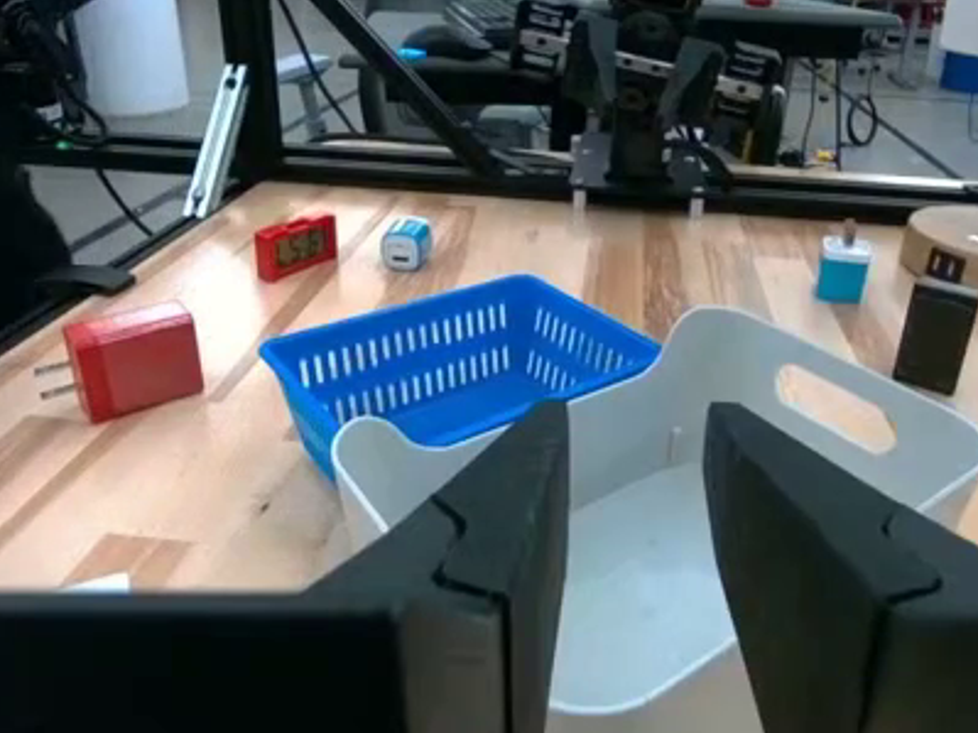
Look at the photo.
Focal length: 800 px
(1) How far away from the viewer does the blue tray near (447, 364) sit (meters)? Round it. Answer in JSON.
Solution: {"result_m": 0.42}
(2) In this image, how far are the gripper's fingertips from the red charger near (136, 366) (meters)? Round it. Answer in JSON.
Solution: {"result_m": 0.36}
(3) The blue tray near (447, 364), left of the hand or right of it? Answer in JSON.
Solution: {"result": "left"}
